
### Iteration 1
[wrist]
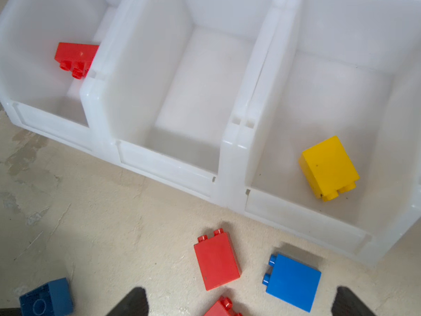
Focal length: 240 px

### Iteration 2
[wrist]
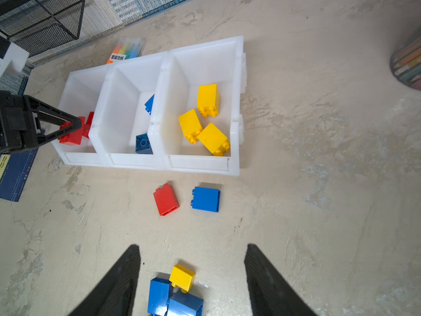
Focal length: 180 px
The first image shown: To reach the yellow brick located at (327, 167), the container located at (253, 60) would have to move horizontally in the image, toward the right.
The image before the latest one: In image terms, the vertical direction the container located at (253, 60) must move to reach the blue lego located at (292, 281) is down.
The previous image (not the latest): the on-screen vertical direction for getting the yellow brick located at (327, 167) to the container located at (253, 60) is up
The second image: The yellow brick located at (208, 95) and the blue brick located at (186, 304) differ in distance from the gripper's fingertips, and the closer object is the blue brick.
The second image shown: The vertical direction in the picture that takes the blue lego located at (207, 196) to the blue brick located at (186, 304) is down.
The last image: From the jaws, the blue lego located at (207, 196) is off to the right as seen in the photo.
